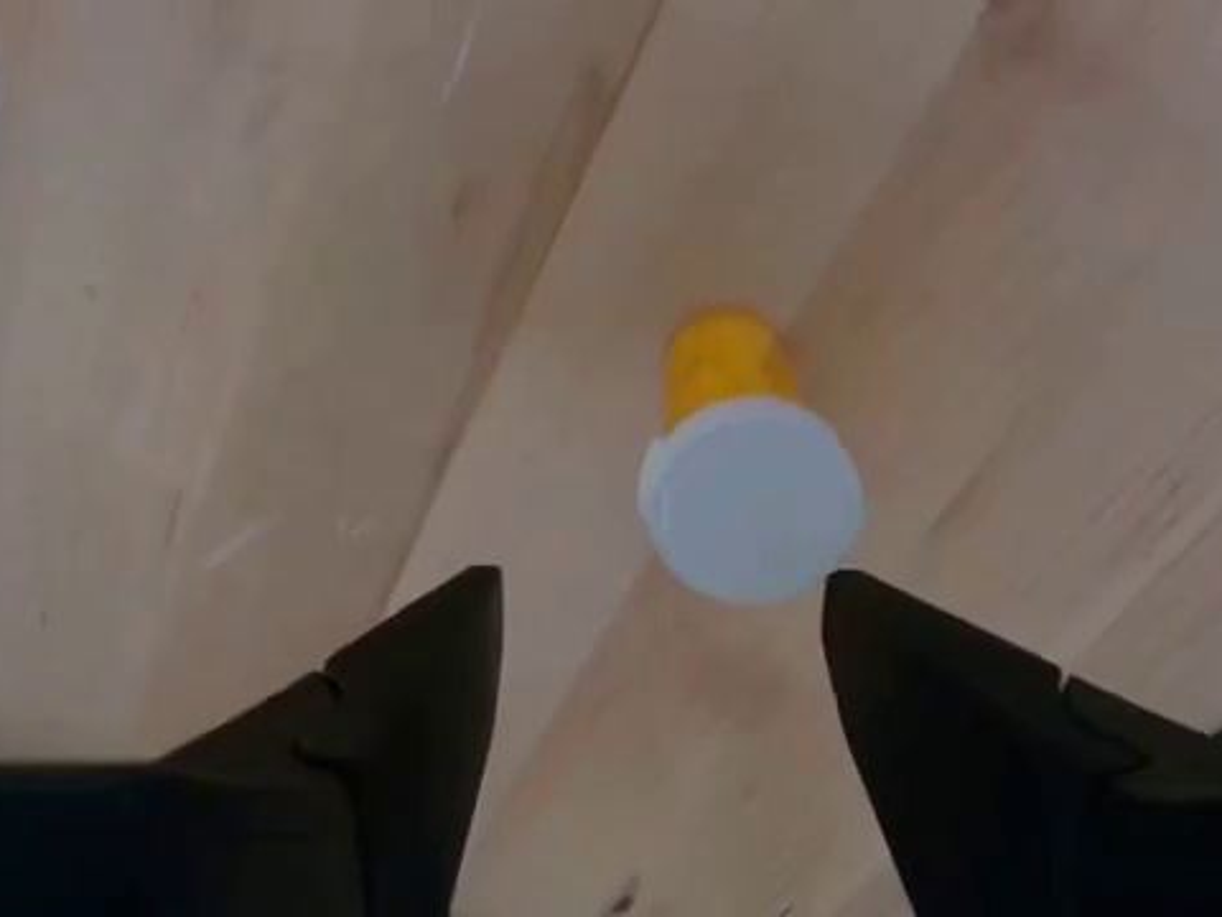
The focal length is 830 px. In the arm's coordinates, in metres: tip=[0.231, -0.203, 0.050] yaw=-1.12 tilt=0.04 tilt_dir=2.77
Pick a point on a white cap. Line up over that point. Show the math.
White cap: at (759, 556)
Spot straight below the gripper: (657, 421)
Error right in the image ~ 0.012 m
Error up in the image ~ 0.006 m (measured in the arm's xy plane; from this camera angle, the point appears below the landing spot)
Image right, in the arm's axes = (cos(yaw), sin(yaw)) = (cos(-1.12), sin(-1.12)) = (0.436, -0.900)
Image up, in the arm's axes = (-sin(yaw), cos(yaw)) = (0.900, 0.436)
Move = error right * image right + error up * image up = 0.012 * (0.436, -0.900) + 0.006 * (0.900, 0.436) = (0.011, -0.008) m
Goal = tip + move = (0.231, -0.203) + (0.011, -0.008) = (0.242, -0.211) m
Distance to move = sqrt(0.011**2 + (-0.008)**2) = 0.014 m
Lined up before the move (within 0.02 m)? 0.014 < 0.02, so yes
